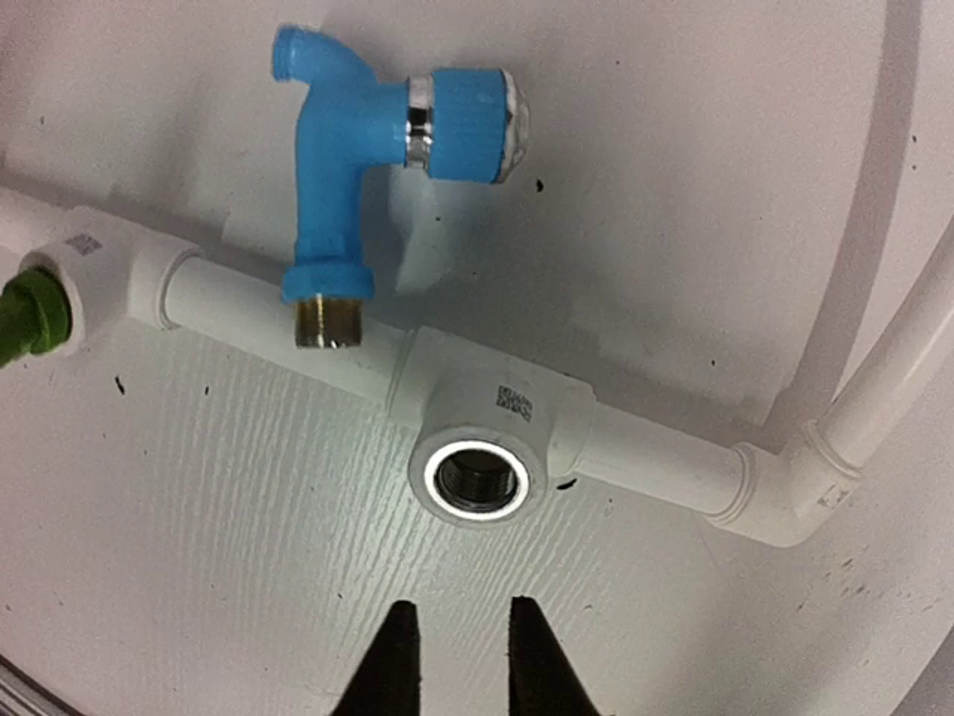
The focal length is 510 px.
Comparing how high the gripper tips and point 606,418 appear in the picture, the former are lower.
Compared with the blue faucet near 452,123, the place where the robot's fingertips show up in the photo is lower.
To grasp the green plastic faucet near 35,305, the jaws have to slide left.
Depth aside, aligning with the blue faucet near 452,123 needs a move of 0.6 cm left and 8.7 cm up.
